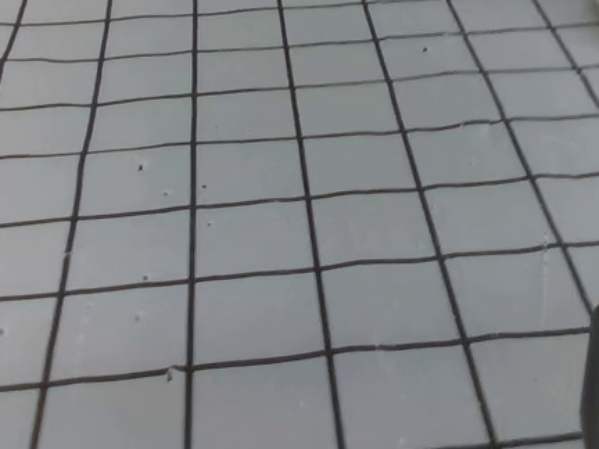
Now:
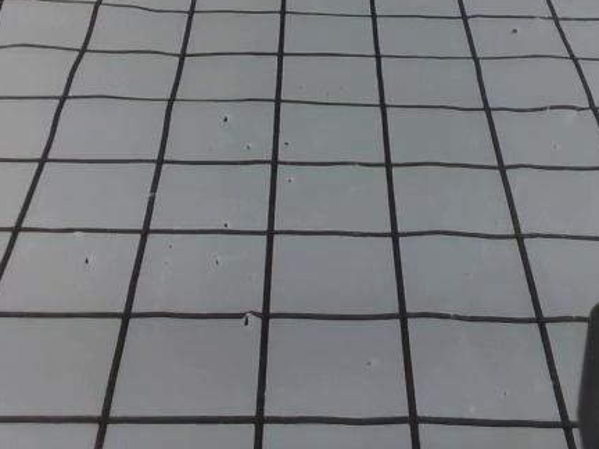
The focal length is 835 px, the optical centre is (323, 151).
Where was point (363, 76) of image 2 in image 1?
[279, 110]
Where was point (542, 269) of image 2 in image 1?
[464, 288]
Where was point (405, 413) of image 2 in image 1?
out of view
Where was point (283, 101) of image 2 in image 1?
[199, 143]
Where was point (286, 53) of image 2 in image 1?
[199, 93]
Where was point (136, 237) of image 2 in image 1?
[52, 301]
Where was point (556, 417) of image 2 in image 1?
[485, 439]
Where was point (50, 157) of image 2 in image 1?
out of view
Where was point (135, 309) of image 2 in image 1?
[53, 377]
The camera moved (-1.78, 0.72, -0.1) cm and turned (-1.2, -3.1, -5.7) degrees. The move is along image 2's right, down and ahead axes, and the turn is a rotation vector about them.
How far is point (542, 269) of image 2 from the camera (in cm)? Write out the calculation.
In image 1: (464, 288)
Lens distortion: small
Without the rotation = (464, 288) rotated by (1.2, 3.1, 5.7) degrees = (497, 287)
Disparity in x = 497 - 542 = -45 px
Pixels from centre = 497 - 323 = 174 px
Depth = (focal length · move right - pixels from centre · move ahead) / disparity = (835 · (-1.78) - 174 · (-0.1)) / (-45) = (-1486.3 - (-17.4)) / (-45) = -1468.9 / (-45) = 32.6 cm
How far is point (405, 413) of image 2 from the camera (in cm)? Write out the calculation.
In image 1: out of view, so can't triangulate
Depth ≈ 27.4 cm
